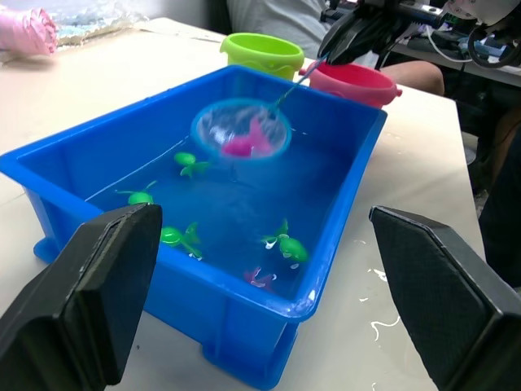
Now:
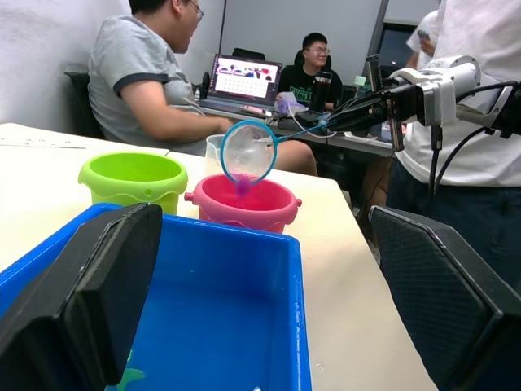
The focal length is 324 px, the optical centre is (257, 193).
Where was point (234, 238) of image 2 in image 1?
[334, 104]
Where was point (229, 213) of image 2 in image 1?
[334, 85]
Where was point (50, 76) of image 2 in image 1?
out of view
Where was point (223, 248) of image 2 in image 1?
[323, 111]
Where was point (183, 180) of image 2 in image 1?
[300, 58]
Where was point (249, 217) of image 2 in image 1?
[350, 90]
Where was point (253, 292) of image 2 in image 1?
[341, 152]
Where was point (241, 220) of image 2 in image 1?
[342, 92]
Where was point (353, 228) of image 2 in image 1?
[456, 140]
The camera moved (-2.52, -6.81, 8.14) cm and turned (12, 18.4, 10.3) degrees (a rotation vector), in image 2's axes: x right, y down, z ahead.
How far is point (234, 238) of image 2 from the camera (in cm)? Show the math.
Same point in image 1: (334, 104)
Lens distortion: small
Without the rotation = (334, 104) rotated by (-12, -18.4, -10.3) degrees = (218, 173)
Disparity in y = 173 - 238 = -65 px
Pixels from centre = 173 - 193 = -20 px
Depth = (focal length · move down - pixels from centre · move ahead) / disparity = (324 · (-6.81) - (-20) · 8.14) / (-65) = (-2206.44 - (-162.8)) / (-65) = -2043.64 / (-65) = 31.4 cm
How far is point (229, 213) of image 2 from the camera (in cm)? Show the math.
Same point in image 1: (334, 85)
Lens distortion: small
Without the rotation = (334, 85) rotated by (-12, -18.4, -10.3) degrees = (214, 156)
Disparity in y = 156 - 213 = -57 px
Pixels from centre = 156 - 193 = -37 px
Depth = (focal length · move down - pixels from centre · move ahead) / disparity = (324 · (-6.81) - (-37) · 8.14) / (-57) = (-2206.44 - (-301.18)) / (-57) = -1905.26 / (-57) = 33.4 cm
